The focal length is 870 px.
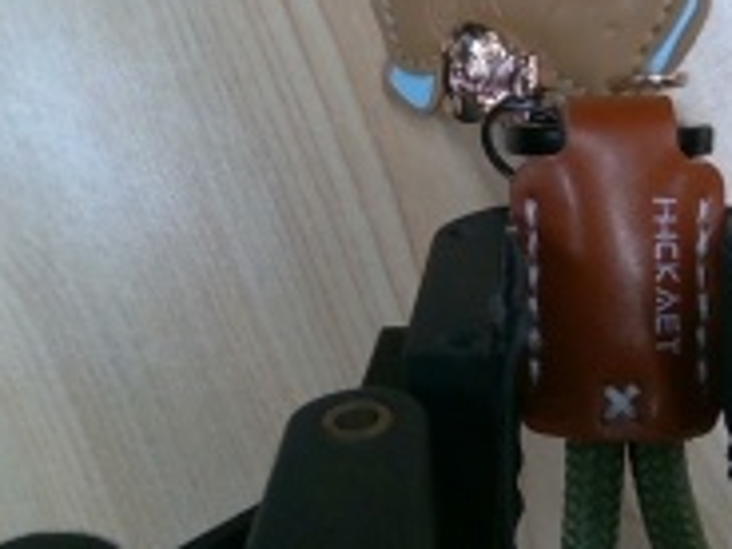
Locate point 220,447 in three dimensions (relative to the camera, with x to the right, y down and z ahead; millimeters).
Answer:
(-23, 29, 154)

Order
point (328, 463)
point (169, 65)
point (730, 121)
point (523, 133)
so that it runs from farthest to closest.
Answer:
1. point (169, 65)
2. point (730, 121)
3. point (523, 133)
4. point (328, 463)

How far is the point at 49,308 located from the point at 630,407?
0.110 m

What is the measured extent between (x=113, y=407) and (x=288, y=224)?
0.043 metres

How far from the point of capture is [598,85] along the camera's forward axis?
119mm

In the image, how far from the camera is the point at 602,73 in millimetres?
119

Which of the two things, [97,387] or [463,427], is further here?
[97,387]

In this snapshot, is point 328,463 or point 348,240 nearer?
point 328,463

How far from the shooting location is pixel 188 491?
0.156 metres

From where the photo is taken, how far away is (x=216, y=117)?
151 millimetres

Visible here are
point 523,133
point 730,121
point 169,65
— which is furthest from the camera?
point 169,65

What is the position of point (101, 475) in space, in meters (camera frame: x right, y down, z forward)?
(-0.043, 0.034, 0.160)

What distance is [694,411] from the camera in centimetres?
8.3

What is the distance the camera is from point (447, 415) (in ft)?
0.236

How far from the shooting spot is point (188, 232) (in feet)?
0.503

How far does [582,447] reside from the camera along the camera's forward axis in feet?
0.291

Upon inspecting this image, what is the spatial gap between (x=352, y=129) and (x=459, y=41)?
1.01 inches

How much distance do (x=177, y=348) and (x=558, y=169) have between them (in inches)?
3.56

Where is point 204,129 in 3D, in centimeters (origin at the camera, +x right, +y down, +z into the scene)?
(-2.6, -2.4, 15.2)

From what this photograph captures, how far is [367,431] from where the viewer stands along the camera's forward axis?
6.8 cm

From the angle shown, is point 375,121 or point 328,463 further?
point 375,121

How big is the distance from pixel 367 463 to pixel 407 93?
0.083 m

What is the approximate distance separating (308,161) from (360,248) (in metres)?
0.017
